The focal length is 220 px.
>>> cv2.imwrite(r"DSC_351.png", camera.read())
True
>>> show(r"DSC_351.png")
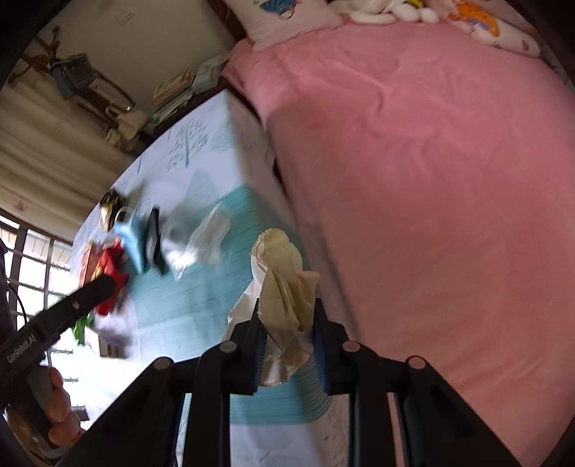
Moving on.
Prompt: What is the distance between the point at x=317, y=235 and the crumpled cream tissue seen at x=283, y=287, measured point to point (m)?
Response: 0.229 meters.

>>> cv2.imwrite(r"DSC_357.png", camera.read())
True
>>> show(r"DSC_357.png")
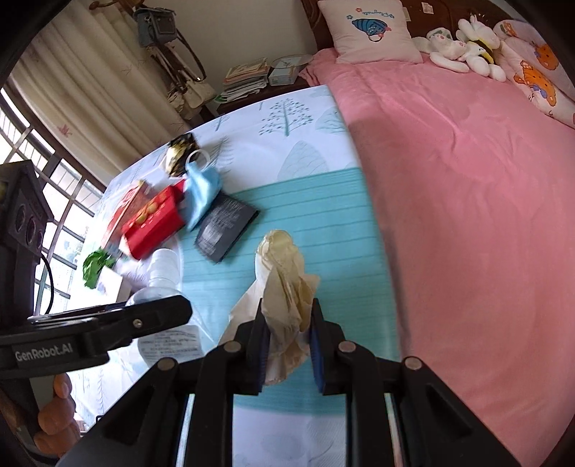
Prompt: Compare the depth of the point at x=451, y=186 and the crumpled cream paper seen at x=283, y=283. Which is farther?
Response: The point at x=451, y=186.

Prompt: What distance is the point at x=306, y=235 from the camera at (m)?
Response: 0.202 meters.

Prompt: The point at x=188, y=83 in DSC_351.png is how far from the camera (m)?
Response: 0.685 meters.

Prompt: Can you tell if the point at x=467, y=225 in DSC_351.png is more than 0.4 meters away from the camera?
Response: No.

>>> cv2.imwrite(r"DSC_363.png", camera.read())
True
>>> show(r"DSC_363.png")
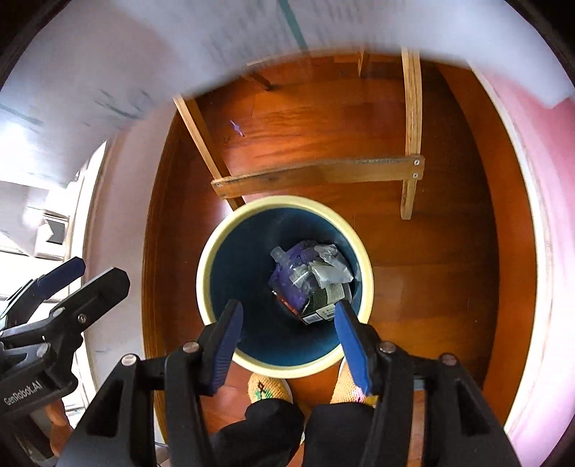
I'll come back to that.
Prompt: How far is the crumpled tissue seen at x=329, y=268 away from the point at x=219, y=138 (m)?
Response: 0.564 meters.

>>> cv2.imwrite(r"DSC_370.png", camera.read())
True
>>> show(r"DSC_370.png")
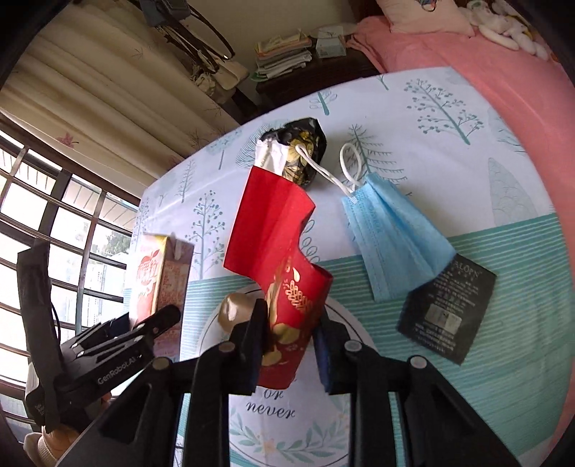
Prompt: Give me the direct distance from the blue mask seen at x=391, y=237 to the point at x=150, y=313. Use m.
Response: 0.209 meters.

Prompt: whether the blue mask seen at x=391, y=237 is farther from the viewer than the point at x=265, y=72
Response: No.

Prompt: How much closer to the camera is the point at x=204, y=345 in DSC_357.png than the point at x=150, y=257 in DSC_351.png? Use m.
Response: 0.033 meters.

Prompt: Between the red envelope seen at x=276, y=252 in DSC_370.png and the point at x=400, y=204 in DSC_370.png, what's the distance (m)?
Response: 0.087 meters.

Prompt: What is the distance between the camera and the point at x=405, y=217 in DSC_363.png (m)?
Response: 0.438 meters.

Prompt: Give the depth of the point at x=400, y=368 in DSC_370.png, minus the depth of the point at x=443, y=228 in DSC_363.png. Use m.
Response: -0.350 meters.

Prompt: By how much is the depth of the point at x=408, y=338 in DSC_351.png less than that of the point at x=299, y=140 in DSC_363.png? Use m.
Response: 0.321 meters.

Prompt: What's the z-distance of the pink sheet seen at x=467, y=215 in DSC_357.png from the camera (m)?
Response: 0.282 meters.

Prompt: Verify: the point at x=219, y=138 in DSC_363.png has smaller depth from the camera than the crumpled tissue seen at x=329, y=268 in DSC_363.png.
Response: No.

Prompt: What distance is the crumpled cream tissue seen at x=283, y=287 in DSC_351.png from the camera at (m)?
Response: 0.104 meters.

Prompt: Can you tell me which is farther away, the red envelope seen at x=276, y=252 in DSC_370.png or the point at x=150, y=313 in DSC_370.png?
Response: The point at x=150, y=313 in DSC_370.png.

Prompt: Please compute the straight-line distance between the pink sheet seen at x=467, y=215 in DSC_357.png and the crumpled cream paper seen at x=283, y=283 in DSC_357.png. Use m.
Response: 0.363 meters.

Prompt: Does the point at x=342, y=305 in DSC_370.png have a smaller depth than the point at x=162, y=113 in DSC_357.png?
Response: Yes.

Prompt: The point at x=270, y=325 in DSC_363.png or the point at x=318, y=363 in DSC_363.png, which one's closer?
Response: The point at x=318, y=363 in DSC_363.png.

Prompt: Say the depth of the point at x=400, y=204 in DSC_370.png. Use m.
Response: 0.130 meters.

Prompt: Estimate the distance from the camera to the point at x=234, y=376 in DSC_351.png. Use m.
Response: 0.066 meters.

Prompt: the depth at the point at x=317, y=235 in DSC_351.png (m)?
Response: 0.325 meters.

